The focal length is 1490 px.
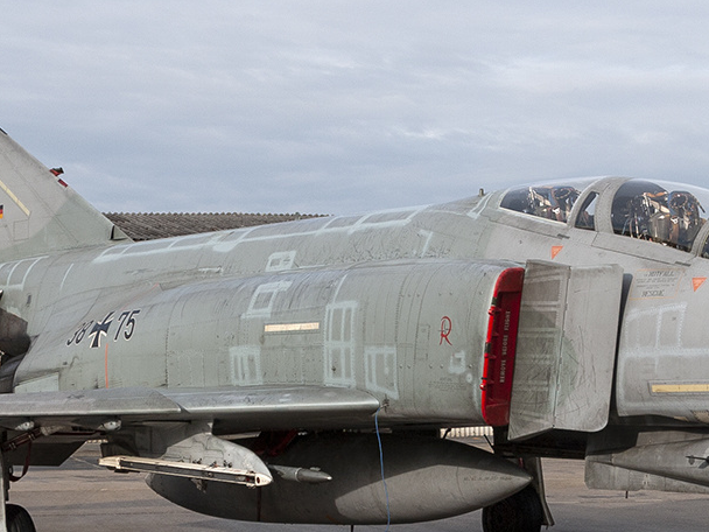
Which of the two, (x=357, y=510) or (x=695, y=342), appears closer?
(x=695, y=342)

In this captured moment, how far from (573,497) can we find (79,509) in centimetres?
690

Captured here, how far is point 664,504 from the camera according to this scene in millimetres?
19642

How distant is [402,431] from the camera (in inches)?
455

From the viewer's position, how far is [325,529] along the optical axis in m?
16.9

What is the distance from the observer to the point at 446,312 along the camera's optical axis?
10108mm

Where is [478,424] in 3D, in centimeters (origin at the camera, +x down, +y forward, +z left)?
(109, 1016, -86)

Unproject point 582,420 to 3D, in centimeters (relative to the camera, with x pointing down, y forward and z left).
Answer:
(103, 977, -152)

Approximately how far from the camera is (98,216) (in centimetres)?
1573

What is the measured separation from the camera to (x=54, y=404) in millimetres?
10886

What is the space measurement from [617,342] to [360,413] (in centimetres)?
188

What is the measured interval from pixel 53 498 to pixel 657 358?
46.3 feet

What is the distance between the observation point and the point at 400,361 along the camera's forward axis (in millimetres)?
10353

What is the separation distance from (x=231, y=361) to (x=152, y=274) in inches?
104

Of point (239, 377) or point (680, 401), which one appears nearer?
point (680, 401)

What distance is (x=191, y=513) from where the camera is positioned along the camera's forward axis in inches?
764

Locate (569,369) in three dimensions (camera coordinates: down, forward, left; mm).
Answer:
(698, 9977, -1456)

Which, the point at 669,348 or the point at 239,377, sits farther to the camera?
the point at 239,377

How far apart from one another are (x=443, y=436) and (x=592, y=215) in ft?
7.20

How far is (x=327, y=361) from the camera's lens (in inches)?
429

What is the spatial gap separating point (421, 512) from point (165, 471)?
6.33 feet
